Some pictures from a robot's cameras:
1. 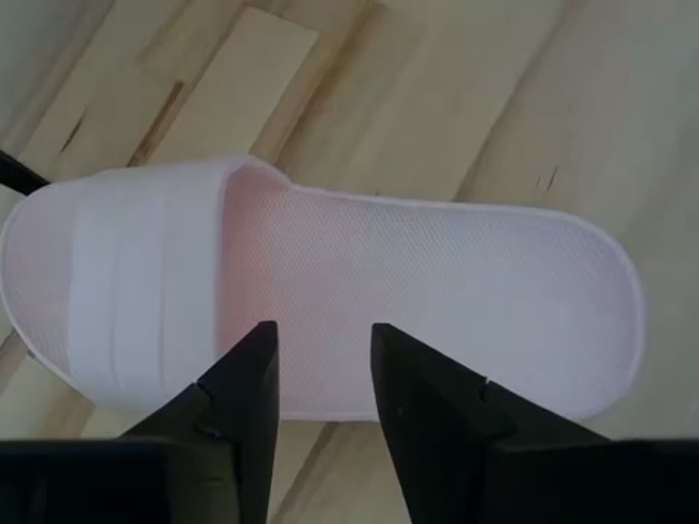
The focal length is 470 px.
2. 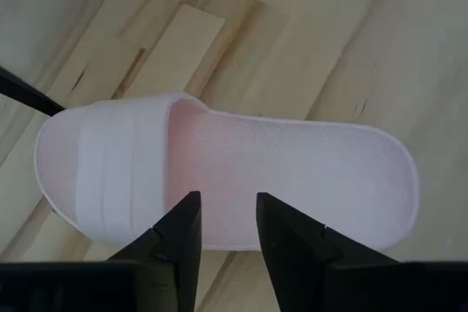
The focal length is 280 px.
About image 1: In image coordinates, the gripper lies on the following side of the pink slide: right.
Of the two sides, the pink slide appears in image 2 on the left.
